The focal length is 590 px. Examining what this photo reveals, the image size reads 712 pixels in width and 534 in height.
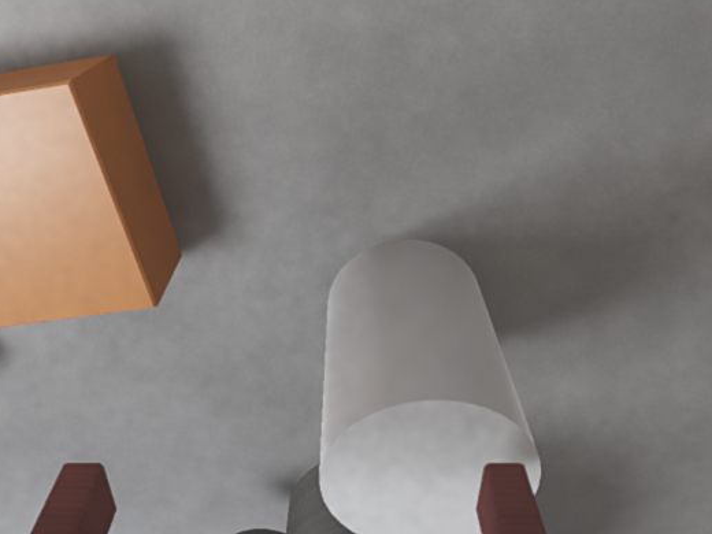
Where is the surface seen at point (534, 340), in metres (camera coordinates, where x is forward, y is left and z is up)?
(0.233, -0.070, -0.028)

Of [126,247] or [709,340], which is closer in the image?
[126,247]

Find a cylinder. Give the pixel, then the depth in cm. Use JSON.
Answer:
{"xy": [414, 399], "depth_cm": 14.3}

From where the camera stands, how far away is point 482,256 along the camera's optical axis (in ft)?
0.700

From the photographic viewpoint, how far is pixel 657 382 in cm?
24.6

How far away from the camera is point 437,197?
0.201 m

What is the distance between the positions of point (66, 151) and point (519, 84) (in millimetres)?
133

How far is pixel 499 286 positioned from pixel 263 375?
10.0 centimetres

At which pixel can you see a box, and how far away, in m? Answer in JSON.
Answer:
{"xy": [37, 193], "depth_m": 0.162}

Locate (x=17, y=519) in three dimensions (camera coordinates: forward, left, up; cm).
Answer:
(28.7, 16.5, -12.2)

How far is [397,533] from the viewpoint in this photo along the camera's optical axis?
0.167 metres

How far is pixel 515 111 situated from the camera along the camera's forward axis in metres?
0.186

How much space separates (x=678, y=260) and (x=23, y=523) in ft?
1.031

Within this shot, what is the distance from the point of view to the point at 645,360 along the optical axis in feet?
0.786

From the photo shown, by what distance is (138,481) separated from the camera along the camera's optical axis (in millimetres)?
274

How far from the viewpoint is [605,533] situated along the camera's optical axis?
0.296 meters

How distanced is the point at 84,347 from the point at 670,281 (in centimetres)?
22.5
